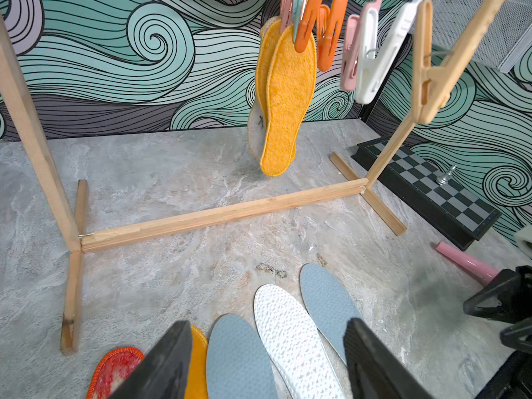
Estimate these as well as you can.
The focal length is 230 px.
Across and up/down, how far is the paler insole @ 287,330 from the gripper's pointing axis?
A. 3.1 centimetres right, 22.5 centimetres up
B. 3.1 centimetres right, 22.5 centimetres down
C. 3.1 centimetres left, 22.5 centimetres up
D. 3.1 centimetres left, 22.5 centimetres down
B
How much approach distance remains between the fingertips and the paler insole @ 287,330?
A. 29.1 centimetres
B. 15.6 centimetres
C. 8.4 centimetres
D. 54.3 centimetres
B
